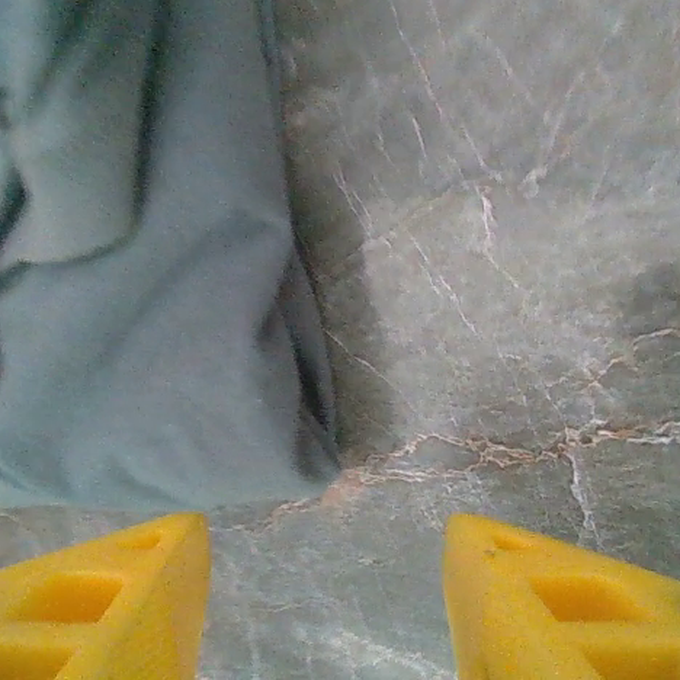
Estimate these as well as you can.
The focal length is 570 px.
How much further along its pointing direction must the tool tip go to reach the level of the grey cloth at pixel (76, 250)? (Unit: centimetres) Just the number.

7.1

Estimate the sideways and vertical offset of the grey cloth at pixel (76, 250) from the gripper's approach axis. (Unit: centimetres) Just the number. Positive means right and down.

(-6.4, -2.6)

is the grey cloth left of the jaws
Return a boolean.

true

